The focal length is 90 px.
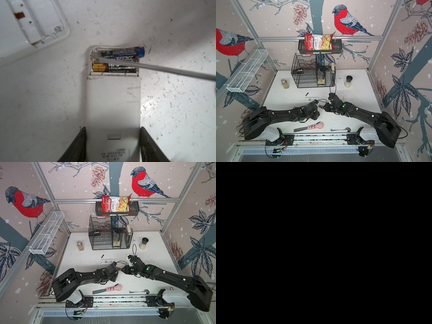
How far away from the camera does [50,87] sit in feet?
0.319

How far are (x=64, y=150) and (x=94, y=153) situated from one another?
0.116 ft

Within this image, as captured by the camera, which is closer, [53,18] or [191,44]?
[53,18]

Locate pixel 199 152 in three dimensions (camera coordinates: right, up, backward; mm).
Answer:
(120, -88, -115)

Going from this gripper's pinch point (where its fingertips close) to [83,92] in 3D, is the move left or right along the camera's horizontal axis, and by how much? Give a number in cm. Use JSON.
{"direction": "left", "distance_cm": 3.1}

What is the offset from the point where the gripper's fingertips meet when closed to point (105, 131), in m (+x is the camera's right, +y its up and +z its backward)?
(-0.007, 0.006, 0.009)

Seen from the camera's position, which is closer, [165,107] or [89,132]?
[89,132]

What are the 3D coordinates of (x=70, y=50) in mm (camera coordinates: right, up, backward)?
(-41, 30, -100)

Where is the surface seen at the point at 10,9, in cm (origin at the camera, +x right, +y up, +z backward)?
(-8.2, 5.6, -8.0)

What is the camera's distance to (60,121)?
0.321 ft

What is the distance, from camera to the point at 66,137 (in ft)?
0.323

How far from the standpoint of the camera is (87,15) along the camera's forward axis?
0.103m

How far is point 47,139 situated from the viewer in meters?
0.096

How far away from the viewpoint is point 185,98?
0.379 feet

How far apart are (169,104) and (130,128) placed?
0.065 meters

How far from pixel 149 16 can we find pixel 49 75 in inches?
5.31

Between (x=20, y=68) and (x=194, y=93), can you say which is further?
(x=194, y=93)

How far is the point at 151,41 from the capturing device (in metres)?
0.112

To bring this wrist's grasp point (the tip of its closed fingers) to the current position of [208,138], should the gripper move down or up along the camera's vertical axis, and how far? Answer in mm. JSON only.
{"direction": "down", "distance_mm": 24}

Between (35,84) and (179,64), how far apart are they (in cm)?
17.1

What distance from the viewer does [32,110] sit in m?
0.095

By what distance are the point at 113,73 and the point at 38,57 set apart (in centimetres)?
7.8

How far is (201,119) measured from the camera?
0.117 m

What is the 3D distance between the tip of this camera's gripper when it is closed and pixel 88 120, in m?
0.028

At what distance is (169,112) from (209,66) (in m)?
0.088
